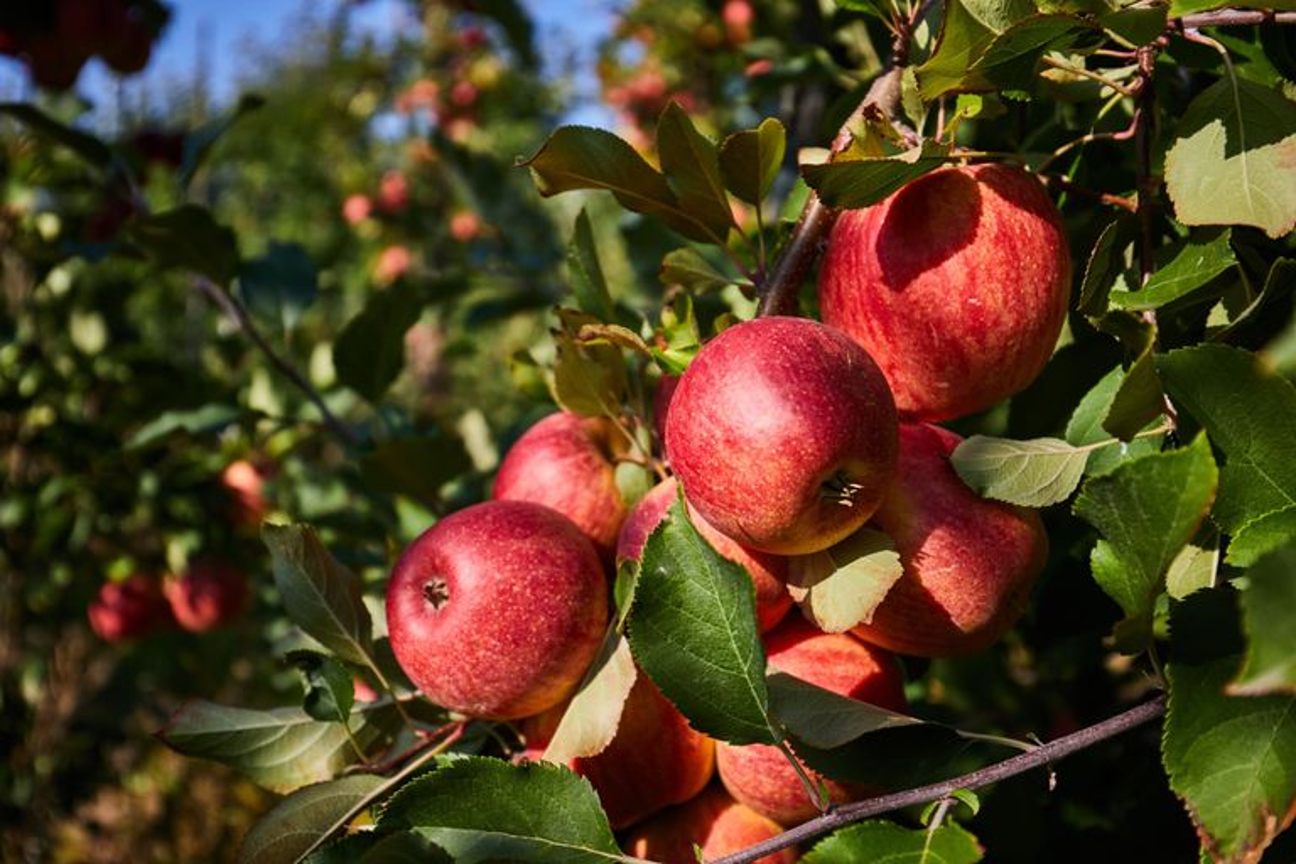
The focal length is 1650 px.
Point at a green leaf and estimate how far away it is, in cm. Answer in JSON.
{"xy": [701, 633], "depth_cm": 45.9}
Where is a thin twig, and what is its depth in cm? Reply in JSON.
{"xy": [272, 355], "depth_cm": 81.5}
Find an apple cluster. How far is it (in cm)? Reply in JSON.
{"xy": [766, 510], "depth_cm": 47.2}
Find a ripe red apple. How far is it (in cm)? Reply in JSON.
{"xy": [950, 286], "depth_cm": 48.8}
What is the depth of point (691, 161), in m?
0.526
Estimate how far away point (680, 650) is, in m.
0.462
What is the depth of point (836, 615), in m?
0.476
